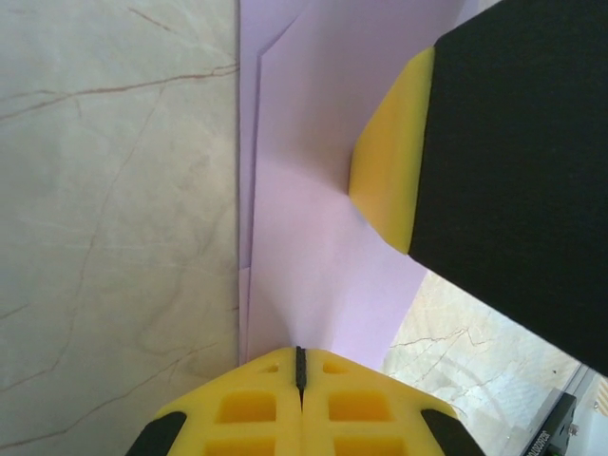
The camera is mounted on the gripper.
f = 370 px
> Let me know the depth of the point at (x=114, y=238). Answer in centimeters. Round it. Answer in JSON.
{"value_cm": 6}
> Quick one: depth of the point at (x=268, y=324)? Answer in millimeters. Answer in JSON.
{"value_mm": 90}
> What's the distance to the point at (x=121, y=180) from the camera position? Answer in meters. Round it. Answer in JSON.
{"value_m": 0.06}
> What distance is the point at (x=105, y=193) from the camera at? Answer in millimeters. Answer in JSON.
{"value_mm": 61}
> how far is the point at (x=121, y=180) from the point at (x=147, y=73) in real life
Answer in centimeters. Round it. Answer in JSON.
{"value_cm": 2}
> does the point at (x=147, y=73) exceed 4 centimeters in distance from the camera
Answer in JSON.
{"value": true}
